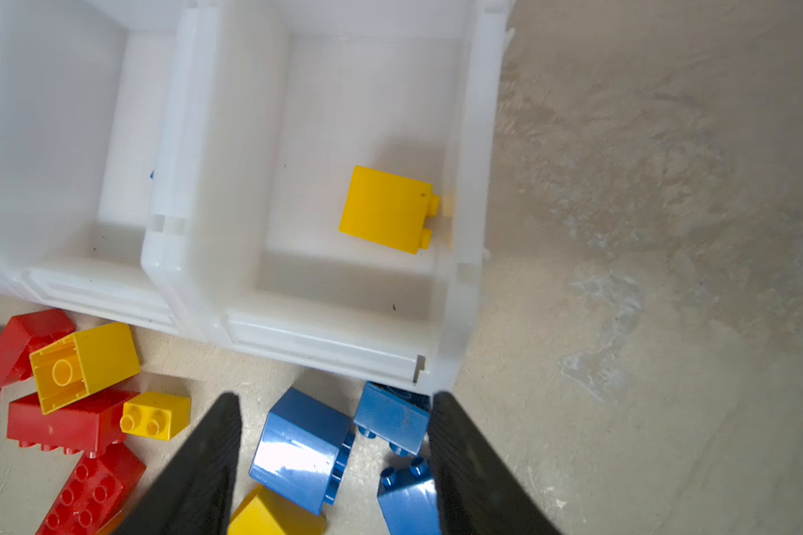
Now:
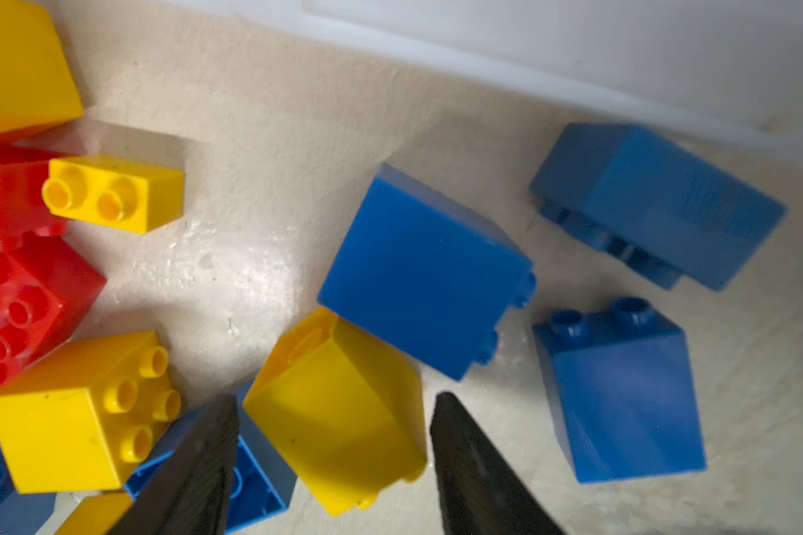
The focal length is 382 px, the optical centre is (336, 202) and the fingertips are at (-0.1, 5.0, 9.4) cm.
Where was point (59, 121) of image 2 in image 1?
[128, 377]
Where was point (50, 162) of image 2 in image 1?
[123, 403]
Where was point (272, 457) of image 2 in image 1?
out of view
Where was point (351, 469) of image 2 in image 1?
out of view
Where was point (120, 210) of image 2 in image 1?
[157, 429]
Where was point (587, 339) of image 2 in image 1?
[397, 485]
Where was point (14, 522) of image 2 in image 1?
out of view
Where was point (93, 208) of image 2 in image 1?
[144, 428]
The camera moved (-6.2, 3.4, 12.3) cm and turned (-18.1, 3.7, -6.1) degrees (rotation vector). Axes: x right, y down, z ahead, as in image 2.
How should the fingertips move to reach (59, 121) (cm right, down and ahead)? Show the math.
In image 1: (128, 377)
Lens distortion: small, but non-square pixels can throw off triangulation
Depth by eye ≈ 12.2 cm
Right of the camera ≈ -8.9 cm
Down from the camera ≈ -2.4 cm
From the fingertips = (right, down, depth) − fingertips = (-8.9, -2.4, 12.2) − (-0.1, 5.0, 9.4) = (-8.8, -7.4, 2.8) cm
Between the fingers? no
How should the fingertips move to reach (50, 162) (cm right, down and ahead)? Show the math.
In image 1: (123, 403)
Lens distortion: small, but non-square pixels can throw off triangulation
Depth by eye ≈ 11.3 cm
Right of the camera = (x − centre x) × depth ÷ focal length = (50 − 336) × 11.3 ÷ 382 = -8.5 cm
Down from the camera = (y − centre y) × depth ÷ focal length = (162 − 202) × 11.3 ÷ 382 = -1.2 cm
From the fingertips = (right, down, depth) − fingertips = (-8.5, -1.2, 11.3) − (-0.1, 5.0, 9.4) = (-8.4, -6.2, 1.9) cm
Between the fingers? no
